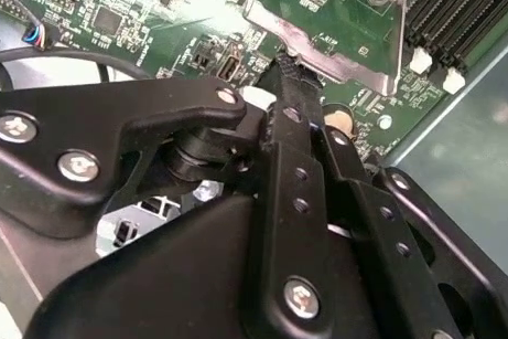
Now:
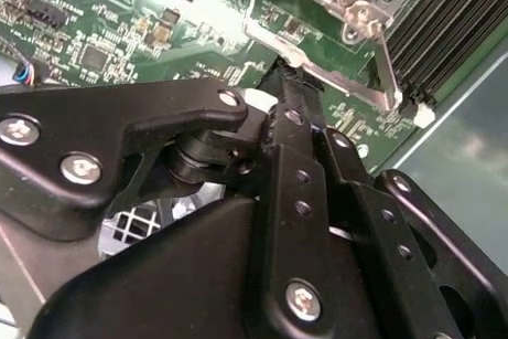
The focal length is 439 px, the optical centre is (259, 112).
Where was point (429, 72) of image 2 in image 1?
[460, 33]
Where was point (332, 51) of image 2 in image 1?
[357, 13]
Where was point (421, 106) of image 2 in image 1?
[451, 71]
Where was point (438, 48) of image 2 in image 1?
[469, 9]
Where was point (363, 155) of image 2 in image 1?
[386, 126]
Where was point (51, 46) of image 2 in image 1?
[62, 8]
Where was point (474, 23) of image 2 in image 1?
out of view
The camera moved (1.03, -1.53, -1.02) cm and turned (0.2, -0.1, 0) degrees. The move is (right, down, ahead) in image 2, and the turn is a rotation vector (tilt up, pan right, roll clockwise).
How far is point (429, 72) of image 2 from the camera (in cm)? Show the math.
Same point in image 1: (460, 33)
Lens distortion: small
With the camera's turn undone = (460, 33) rotated by (-0.2, 0.1, 0) degrees = (461, 35)
Disparity in y = 35 - 72 = -37 px
Pixels from centre = 35 - 112 = -77 px
Depth = (focal length × move down - pixels from centre × move ahead) / disparity = (439 × (-1.53) - (-77) × (-1.02)) / (-37) = (-671.67 - 78.54) / (-37) = -750.21 / (-37) = 20.3 cm
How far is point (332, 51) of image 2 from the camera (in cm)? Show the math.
Same point in image 1: (357, 13)
Lens distortion: small
With the camera's turn undone = (357, 13) rotated by (-0.2, 0.1, 0) degrees = (358, 15)
Disparity in y = 15 - 51 = -36 px
Pixels from centre = 15 - 112 = -97 px
Depth = (focal length × move down - pixels from centre × move ahead) / disparity = (439 × (-1.53) - (-97) × (-1.02)) / (-36) = (-671.67 - 98.94) / (-36) = -770.61 / (-36) = 21.4 cm
